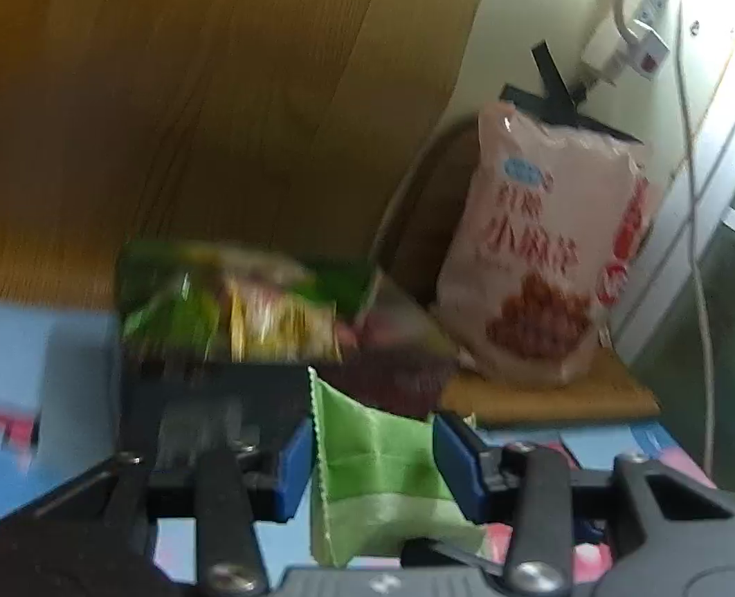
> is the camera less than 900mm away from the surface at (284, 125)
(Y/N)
Y
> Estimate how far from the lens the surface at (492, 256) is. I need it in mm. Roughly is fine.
about 418mm
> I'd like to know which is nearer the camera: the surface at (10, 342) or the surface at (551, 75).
the surface at (10, 342)
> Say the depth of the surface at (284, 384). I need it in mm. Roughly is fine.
about 259mm
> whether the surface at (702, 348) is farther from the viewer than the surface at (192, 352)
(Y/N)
Y
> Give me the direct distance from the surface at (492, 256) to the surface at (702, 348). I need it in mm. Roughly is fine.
about 373mm
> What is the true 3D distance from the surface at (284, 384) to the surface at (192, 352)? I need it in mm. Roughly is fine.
about 53mm
